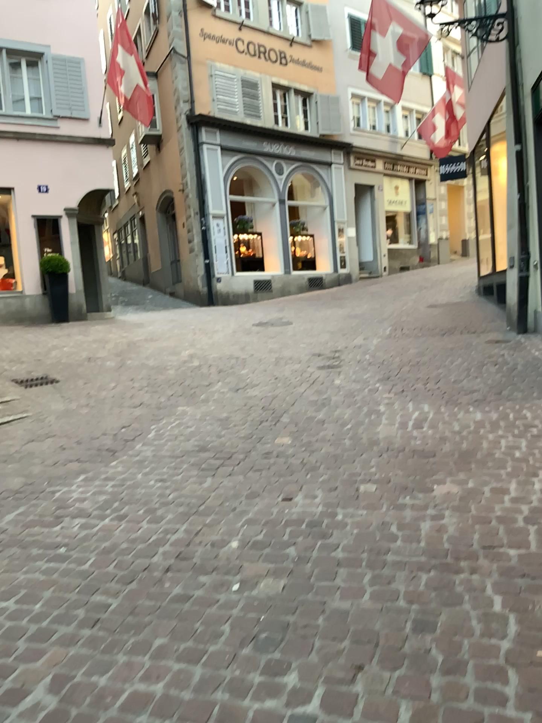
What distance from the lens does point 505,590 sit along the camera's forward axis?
2.19 metres

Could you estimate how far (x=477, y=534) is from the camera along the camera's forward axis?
8.61ft

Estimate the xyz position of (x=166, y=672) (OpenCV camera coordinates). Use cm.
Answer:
(-33, 103, 195)

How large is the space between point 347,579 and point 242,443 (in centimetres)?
198

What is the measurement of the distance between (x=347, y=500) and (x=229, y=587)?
93 centimetres

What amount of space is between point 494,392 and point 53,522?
3554 millimetres

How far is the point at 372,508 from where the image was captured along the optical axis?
118 inches

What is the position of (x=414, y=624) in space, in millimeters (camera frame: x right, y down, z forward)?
(493, 919, 2045)

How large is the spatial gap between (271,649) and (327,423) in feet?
8.67

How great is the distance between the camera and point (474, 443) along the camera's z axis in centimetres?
382

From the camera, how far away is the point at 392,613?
6.95 ft

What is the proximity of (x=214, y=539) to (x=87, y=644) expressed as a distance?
31.8 inches

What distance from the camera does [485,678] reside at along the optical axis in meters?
1.78

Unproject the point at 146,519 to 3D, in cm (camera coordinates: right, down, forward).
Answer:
(-64, 86, 312)

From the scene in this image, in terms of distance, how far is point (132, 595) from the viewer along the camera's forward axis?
2.42 meters

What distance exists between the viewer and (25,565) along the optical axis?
2.76 metres

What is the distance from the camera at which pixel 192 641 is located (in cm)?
210
